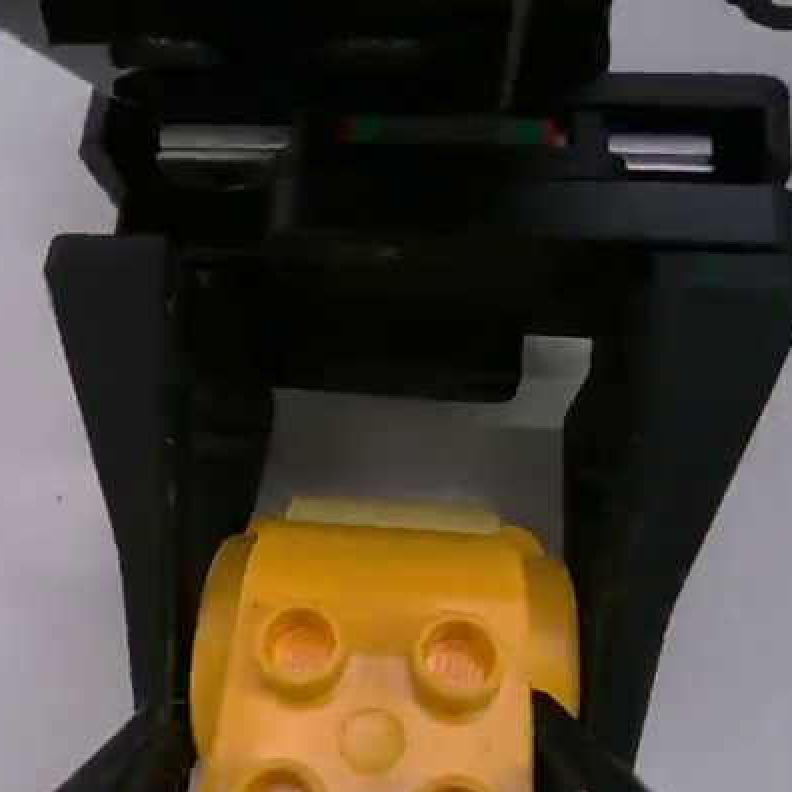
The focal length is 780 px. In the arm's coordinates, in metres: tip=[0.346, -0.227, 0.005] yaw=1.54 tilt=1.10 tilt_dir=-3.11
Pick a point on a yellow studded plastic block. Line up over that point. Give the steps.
Yellow studded plastic block: at (371, 659)
Where the gripper would land: (345, 739)
Gap right in the picture ≈ 0.004 m
Gap up in the picture ≈ 0.005 m
Picture right, in the arm's axes = (cos(yaw), sin(yaw)) = (cos(1.54), sin(1.54)) = (0.031, 1.000)
Picture up, in the arm's axes = (-sin(yaw), cos(yaw)) = (-1.000, 0.031)
Move = gap right * picture right + gap up * picture up = 0.004 * (0.031, 1.000) + 0.005 * (-1.000, 0.031) = (-0.005, 0.004) m
New position = tip + move = (0.346, -0.227) + (-0.005, 0.004) = (0.341, -0.223) m
Distance to move = sqrt((-0.005)^2 + 0.004^2) = 0.006 m
Lined up to begin with (within 0.02 m)? 0.006 < 0.02, so yes
